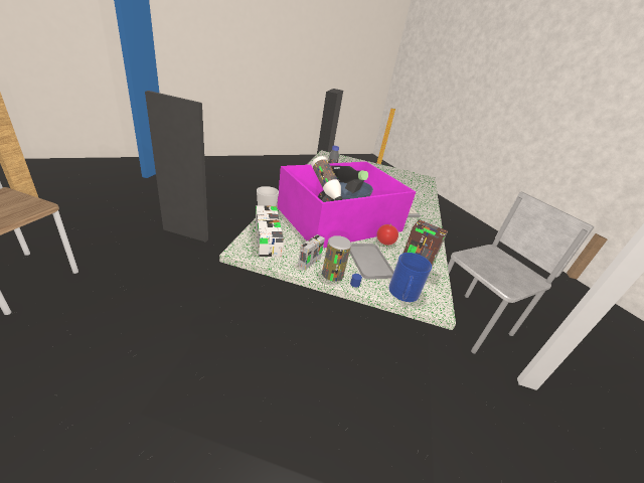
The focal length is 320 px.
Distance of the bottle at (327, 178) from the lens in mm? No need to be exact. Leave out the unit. 1089
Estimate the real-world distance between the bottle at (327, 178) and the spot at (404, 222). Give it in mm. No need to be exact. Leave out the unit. 354
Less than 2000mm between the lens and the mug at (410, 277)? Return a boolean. True
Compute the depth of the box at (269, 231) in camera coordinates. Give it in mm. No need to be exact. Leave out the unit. 970
